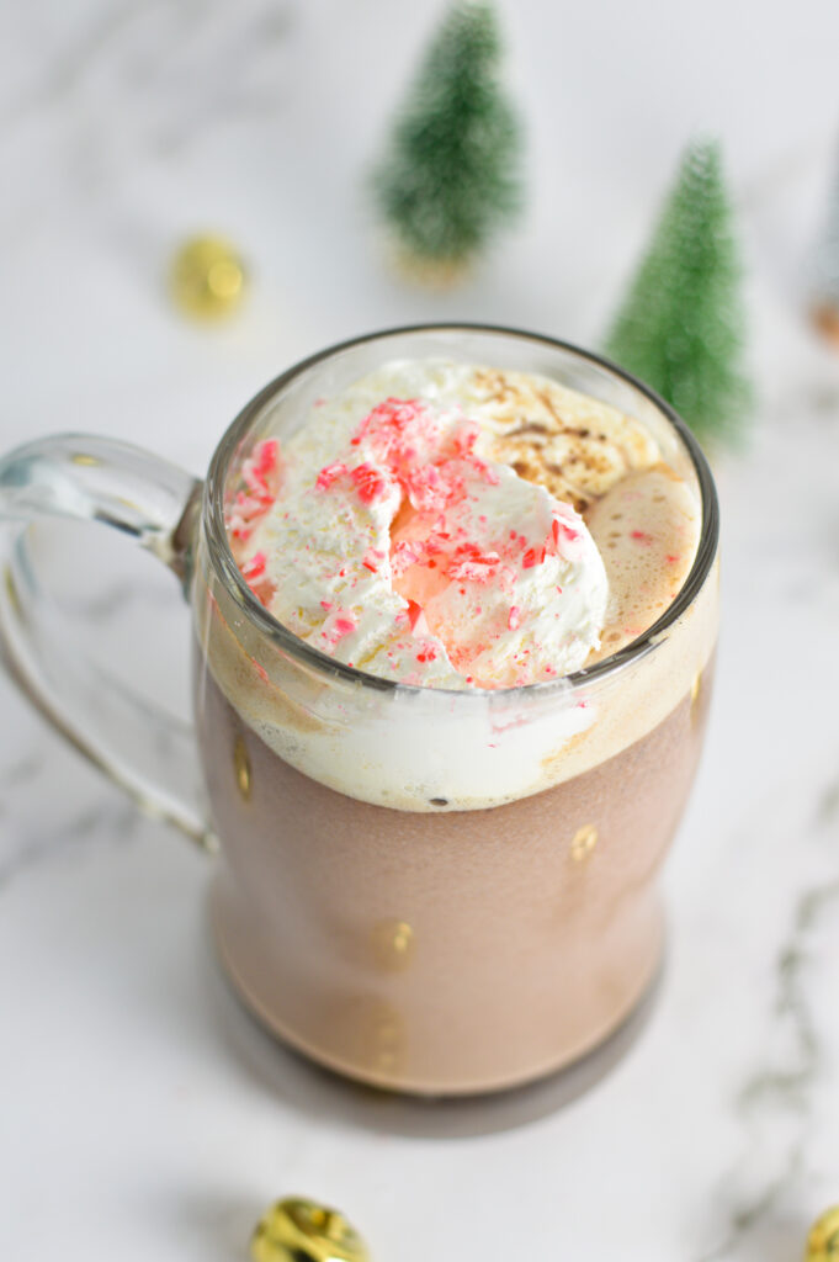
> Estimate the hot chocolate's real width, not how big it looks in the image. Report lengths in m. Roughly is fine. Number only.
0.08
> Estimate the swirl of whipped cream's real width, not how big it looks in the image. Report lengths in m. Roughly is fine. Number only.
0.06
> Estimate the rim of mug's real width, not how big it looks in the image. Report lengths in m. Roughly is fine. Number only.
0.08
